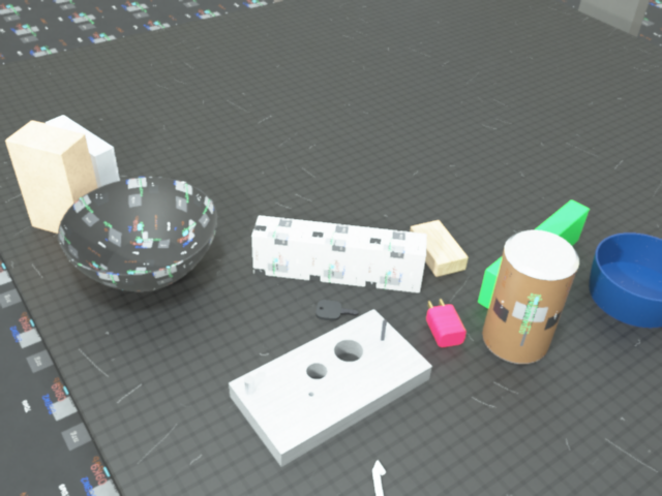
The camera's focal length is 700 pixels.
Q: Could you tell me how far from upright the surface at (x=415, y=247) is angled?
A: About 89°
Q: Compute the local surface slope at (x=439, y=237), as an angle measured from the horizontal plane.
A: About 0°
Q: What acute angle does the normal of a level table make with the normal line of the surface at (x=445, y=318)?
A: About 1°
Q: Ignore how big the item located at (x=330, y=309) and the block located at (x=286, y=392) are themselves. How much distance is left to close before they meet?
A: About 1.6 centimetres
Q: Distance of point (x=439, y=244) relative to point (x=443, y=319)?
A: About 11.8 centimetres
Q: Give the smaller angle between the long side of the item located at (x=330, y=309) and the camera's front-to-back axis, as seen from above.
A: About 85°
